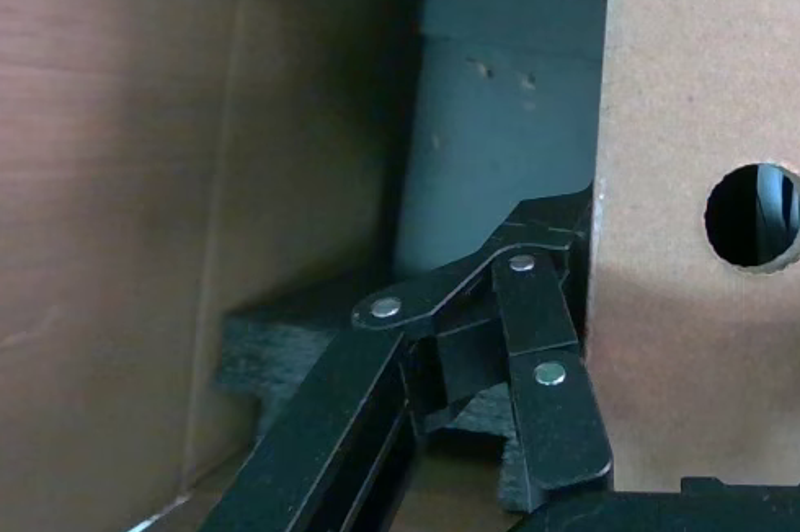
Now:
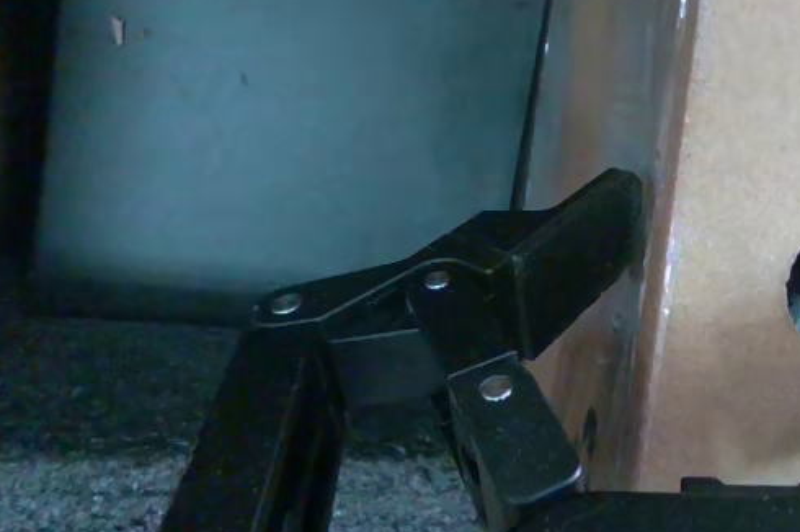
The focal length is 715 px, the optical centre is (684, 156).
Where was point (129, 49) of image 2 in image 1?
[440, 152]
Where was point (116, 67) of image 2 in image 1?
[434, 162]
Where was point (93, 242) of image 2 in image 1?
[419, 259]
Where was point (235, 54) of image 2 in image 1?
[490, 152]
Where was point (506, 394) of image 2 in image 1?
on the gripper
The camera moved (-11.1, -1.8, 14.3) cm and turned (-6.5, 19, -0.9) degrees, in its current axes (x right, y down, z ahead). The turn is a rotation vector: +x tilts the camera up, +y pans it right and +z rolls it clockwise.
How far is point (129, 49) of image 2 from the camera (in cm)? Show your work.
In image 1: (440, 152)
Lens distortion: small
With the camera's turn undone = (440, 152) rotated by (6.5, -19, 0.9) degrees = (125, 54)
Parallax in y = 54 − 49 = 5 px, too small to triangulate
Estimated depth ≈ 26.9 cm
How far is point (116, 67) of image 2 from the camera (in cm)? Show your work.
In image 1: (434, 162)
Lens distortion: small
With the camera's turn undone = (434, 162) rotated by (6.5, -19, 0.9) degrees = (117, 66)
Parallax in x = 117 − 116 = 1 px, too small to triangulate
Estimated depth ≈ 26.9 cm
